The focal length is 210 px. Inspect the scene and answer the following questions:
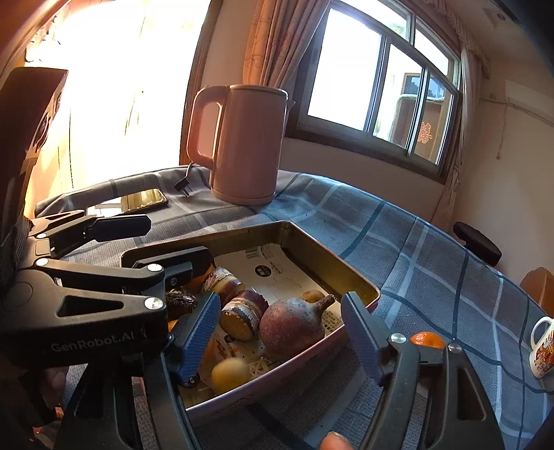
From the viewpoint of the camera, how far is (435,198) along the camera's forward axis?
1.751m

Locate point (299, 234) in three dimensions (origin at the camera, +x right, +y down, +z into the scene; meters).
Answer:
(0.024, -0.004, 0.250)

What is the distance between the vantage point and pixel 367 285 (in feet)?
0.609

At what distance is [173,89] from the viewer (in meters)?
0.770

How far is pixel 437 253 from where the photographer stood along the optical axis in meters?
0.299

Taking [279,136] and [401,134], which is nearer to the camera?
[279,136]

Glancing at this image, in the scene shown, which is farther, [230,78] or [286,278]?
[230,78]

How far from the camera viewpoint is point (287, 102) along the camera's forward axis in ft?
1.165

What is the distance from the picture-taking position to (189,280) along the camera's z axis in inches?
4.20

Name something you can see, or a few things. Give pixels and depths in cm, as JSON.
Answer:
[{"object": "small yellow fruit", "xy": [230, 375], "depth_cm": 11.4}, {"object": "big reddish fruit", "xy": [293, 327], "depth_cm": 13.1}, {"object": "tangerine", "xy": [427, 339], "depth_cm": 14.3}]

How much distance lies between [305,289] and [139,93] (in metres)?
1.176

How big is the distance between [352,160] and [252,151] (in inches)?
43.14

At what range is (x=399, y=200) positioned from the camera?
1593 millimetres

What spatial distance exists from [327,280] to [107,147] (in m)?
1.244

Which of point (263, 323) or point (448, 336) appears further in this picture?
point (448, 336)

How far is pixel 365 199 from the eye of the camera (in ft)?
1.314

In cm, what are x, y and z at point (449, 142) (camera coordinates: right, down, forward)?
(172.0, -96.7, 146.6)

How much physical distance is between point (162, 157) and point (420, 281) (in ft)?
3.886
